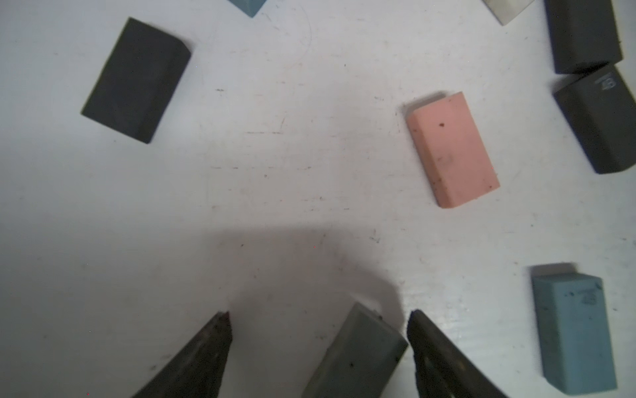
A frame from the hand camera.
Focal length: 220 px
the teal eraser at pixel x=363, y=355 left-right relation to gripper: right
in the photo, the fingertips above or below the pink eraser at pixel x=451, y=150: below
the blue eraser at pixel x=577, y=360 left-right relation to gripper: right
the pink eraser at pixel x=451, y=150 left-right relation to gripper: right
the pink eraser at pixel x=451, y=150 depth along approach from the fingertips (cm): 3
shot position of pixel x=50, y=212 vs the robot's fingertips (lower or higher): higher
